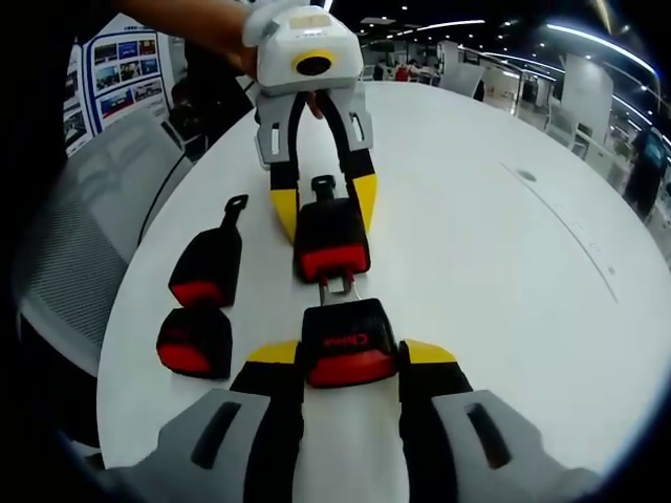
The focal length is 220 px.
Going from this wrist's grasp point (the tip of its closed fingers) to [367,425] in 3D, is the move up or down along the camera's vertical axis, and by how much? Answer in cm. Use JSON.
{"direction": "down", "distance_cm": 3.7}

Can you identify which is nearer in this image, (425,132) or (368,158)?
(368,158)

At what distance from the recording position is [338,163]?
30.2 centimetres

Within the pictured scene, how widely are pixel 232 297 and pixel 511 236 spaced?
0.27 m

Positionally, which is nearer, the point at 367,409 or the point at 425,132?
the point at 367,409

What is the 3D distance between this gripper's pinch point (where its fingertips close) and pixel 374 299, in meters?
0.04

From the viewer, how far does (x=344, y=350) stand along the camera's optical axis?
0.10 m

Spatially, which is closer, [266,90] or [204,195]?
[266,90]

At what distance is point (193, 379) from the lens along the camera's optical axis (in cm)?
10.8

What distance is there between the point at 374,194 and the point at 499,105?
5669mm

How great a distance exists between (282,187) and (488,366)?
20.0 centimetres

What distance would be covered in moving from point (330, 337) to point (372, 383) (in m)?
0.04

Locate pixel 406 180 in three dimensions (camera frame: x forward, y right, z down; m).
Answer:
(0.260, 0.080, -0.083)

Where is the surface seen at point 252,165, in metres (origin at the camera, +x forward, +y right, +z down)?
(0.332, -0.150, -0.138)

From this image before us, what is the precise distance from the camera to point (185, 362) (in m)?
0.10

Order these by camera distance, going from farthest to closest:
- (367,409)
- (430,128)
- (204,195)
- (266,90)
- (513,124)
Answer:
1. (513,124)
2. (430,128)
3. (204,195)
4. (266,90)
5. (367,409)

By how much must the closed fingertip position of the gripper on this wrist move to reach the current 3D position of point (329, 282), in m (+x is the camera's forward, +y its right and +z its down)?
(0.032, -0.013, -0.037)

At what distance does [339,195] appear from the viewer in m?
0.24

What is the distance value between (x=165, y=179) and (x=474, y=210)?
0.51 meters

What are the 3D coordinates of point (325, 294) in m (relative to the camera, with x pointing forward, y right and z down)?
(0.155, -0.012, 0.034)

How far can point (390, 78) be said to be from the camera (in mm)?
3657

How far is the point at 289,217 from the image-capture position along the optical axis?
17.6cm

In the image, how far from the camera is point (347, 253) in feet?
0.49

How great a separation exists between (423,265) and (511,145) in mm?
469

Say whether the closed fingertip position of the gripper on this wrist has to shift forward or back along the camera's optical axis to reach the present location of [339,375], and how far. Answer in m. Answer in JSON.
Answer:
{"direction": "back", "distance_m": 0.030}

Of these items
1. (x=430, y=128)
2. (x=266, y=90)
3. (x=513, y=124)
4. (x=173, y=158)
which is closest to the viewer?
(x=266, y=90)

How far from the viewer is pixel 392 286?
158mm
